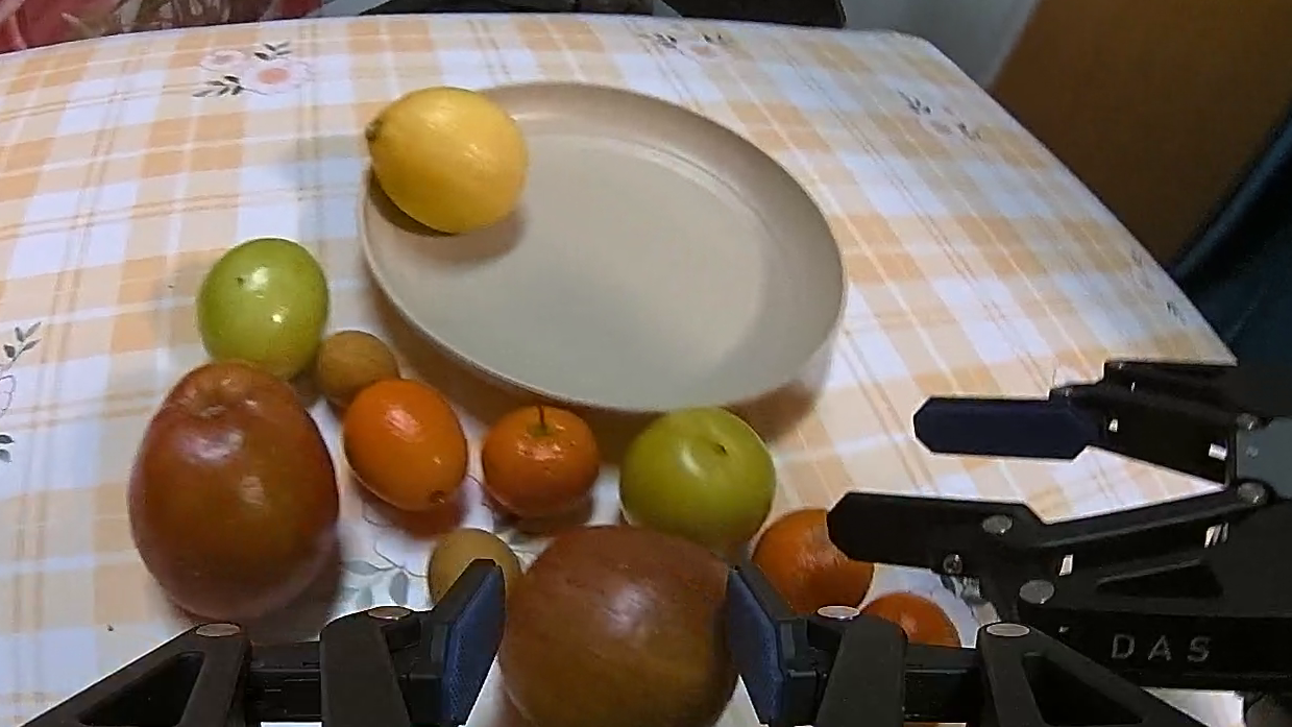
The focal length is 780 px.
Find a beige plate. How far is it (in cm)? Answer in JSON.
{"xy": [658, 269], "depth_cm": 31.8}
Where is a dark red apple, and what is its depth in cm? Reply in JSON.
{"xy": [229, 486], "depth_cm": 17.1}
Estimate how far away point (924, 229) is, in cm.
39.3
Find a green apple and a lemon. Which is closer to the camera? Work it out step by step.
Green apple: pixel (699, 477), depth ≈ 21.5 cm
Lemon: pixel (449, 156), depth ≈ 27.0 cm
Depths: 21.5 < 27.0
Answer: green apple
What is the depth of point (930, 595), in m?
0.253
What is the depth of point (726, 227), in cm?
34.5
